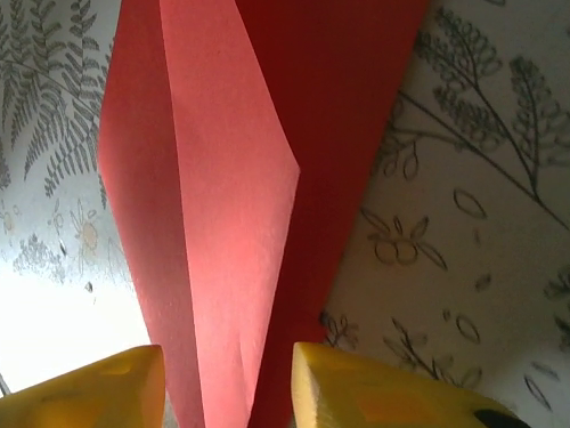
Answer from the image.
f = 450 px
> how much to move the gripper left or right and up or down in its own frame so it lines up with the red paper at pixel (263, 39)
right by 0.3 inches, then up by 2.4 inches
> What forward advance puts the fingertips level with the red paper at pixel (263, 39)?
1.3 inches
